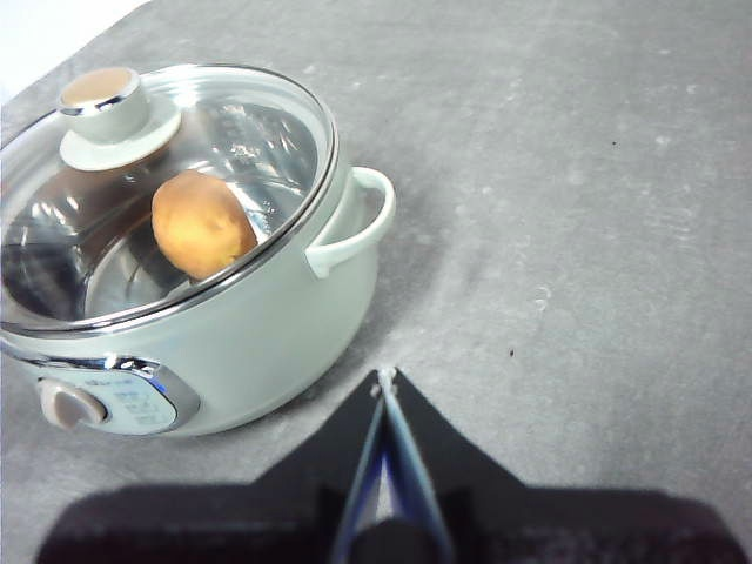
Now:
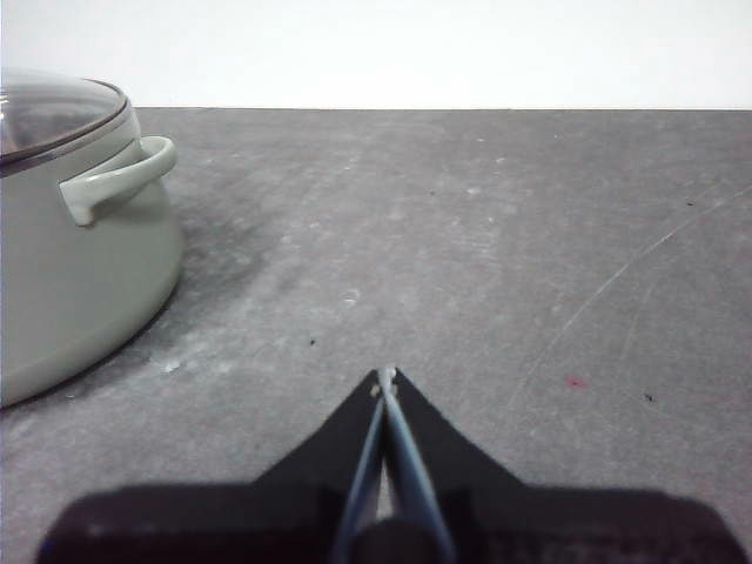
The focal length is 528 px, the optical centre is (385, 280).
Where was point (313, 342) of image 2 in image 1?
[512, 353]
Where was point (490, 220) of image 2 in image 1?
[686, 189]
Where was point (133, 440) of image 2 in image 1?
hidden
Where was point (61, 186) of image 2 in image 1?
[307, 251]
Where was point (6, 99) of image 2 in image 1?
[197, 95]
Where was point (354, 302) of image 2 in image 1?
[546, 304]
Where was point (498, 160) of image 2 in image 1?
[689, 88]
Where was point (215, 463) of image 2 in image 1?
hidden
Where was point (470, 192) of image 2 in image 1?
[659, 142]
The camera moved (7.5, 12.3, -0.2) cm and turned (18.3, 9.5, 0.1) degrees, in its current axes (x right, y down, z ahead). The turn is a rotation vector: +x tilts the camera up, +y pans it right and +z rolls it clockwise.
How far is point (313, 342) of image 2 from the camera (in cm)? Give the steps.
Match in image 1: (512, 353)
Lens distortion: small
Without the rotation = (512, 353) rotated by (-18.3, -9.5, -0.1) degrees = (430, 535)
Disparity in y = 535 − 342 = 193 px
Pixels from centre = 535 − 280 = 255 px
Depth = (focal length × move down − pixels from centre × move ahead) ÷ disparity = (528 × 12.3 − 255 × (-0.2)) ÷ 193 = (6494.4 − (-51)) ÷ 193 = 6545.4 ÷ 193 = 33.9 cm
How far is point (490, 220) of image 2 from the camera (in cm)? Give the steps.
Match in image 1: (686, 189)
Lens distortion: small
Without the rotation = (686, 189) rotated by (-18.3, -9.5, -0.1) degrees = (578, 360)
Disparity in y = 360 − 220 = 140 px
Pixels from centre = 360 − 280 = 80 px
Depth = (focal length × move down − pixels from centre × move ahead) ÷ disparity = (528 × 12.3 − 80 × (-0.2)) ÷ 140 = (6494.4 − (-16)) ÷ 140 = 6510.4 ÷ 140 = 46.5 cm
